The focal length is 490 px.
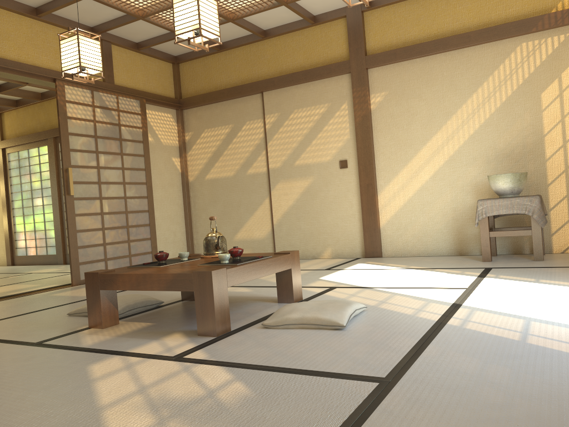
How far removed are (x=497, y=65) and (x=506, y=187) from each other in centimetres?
140

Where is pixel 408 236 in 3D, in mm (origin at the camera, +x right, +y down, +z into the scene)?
(1430, 266, 5676)

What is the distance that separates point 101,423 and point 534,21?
520 cm

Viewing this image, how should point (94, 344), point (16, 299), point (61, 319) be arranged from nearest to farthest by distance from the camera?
point (94, 344), point (61, 319), point (16, 299)

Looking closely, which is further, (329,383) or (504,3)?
(504,3)

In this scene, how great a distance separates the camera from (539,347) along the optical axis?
2.00 metres

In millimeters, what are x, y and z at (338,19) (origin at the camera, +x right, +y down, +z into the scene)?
(655, -2349, 5961)

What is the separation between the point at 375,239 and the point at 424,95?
1.72 metres

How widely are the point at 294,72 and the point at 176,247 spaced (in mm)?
2909

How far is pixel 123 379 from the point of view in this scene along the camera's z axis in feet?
6.62

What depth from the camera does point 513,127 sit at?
509cm

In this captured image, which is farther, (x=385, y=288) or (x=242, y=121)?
(x=242, y=121)

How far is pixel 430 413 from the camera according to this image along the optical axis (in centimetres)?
147

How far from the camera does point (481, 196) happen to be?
5275 millimetres

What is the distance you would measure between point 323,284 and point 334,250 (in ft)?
6.80

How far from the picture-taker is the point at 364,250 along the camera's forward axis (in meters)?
5.86

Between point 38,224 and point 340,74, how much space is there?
6284 mm

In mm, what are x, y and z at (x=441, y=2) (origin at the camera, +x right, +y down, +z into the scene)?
(1715, -2304, 5384)

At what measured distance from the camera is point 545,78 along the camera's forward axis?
4.93m

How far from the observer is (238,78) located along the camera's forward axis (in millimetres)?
6710

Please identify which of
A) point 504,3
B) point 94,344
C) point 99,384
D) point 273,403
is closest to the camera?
point 273,403

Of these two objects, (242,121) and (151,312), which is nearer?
(151,312)

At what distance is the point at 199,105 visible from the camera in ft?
23.1
